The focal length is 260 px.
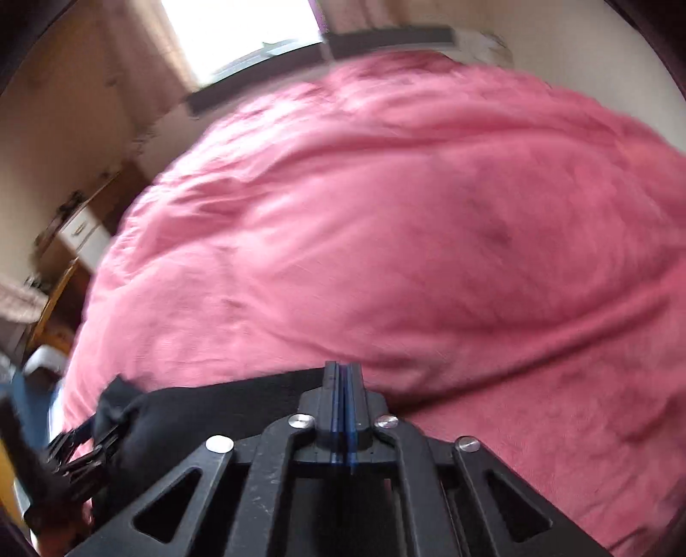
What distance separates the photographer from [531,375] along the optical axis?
12.2 cm

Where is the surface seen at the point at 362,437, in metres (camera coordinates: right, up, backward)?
(0.007, -0.043, -0.073)

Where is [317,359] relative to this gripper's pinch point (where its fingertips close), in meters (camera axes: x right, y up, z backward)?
(-0.017, -0.005, -0.049)

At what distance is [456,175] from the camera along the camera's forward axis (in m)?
0.205

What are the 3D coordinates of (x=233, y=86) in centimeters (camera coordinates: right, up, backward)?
(-66.6, 132.3, -114.1)

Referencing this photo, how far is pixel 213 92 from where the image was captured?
3.720 ft

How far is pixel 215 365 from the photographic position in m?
0.217

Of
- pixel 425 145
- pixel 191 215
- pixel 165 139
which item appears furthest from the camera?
pixel 165 139

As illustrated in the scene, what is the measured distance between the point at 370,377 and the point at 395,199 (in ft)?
0.454

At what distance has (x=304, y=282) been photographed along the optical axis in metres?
0.204

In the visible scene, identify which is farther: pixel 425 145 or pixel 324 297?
pixel 425 145

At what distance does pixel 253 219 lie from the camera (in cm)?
29.7

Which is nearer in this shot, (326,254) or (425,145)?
(326,254)

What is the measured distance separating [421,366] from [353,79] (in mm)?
1227

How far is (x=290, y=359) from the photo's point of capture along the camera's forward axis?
188 millimetres

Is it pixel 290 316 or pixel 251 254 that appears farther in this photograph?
pixel 251 254

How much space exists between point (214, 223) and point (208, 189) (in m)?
0.081

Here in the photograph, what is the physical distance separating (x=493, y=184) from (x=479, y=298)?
0.119 metres

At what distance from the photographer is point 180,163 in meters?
0.692

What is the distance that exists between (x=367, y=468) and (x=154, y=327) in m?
0.301

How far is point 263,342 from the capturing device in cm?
20.9

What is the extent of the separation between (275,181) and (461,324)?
285 millimetres

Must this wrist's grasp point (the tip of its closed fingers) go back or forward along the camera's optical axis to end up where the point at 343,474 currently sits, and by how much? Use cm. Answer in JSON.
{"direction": "back", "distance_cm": 6.3}

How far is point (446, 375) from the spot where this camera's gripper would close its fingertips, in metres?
0.063

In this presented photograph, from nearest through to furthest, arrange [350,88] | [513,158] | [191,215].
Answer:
[513,158]
[191,215]
[350,88]

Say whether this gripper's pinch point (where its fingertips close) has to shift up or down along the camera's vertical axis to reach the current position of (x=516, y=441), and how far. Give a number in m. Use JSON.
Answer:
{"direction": "down", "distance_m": 0.041}

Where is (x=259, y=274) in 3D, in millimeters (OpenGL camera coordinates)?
(-76, 23, -239)
